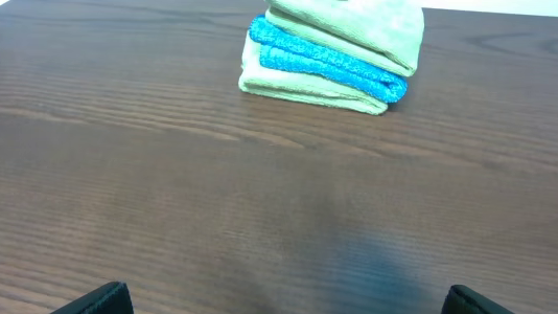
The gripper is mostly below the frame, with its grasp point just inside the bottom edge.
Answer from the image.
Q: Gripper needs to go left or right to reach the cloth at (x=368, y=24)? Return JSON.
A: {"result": "right"}
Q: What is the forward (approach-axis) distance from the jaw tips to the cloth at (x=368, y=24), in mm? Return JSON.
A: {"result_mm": 264}
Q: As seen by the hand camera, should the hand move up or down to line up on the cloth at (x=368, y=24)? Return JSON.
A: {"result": "up"}
